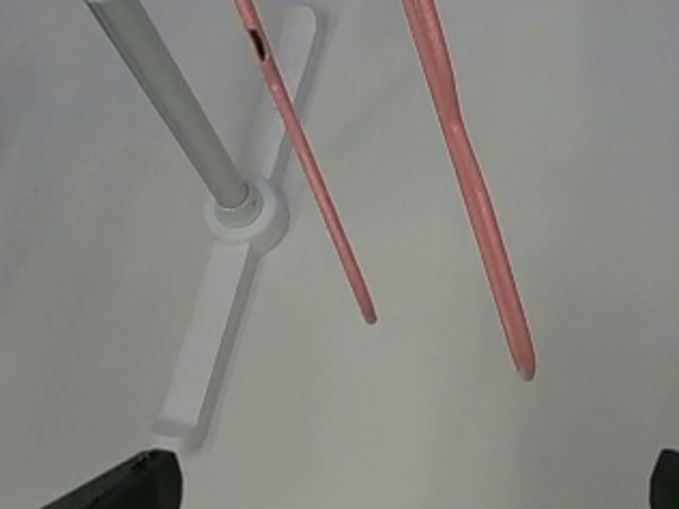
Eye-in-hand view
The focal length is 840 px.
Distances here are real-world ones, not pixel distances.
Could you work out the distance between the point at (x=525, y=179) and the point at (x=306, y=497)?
11 in.

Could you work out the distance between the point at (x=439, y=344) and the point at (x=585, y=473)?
5 in.

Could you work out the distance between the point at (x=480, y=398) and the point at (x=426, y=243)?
5 in.

